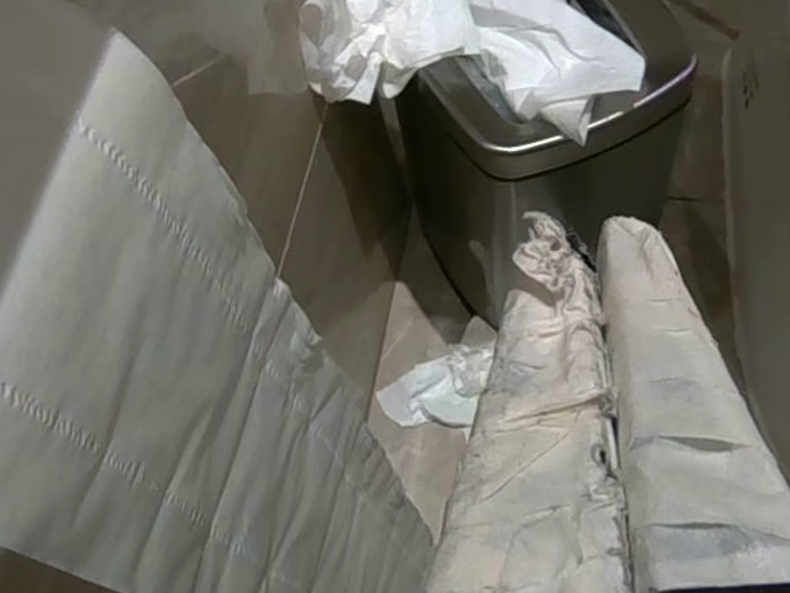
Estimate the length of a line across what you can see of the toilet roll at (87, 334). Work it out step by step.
Real size ≈ 9.1 cm
Opposite edges: (18, 554), (167, 84)
Size in the image = √((167 − 18)² + (554 − 84)²) = 493 px
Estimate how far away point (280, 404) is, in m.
0.260
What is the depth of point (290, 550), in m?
0.285
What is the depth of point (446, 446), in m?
0.735
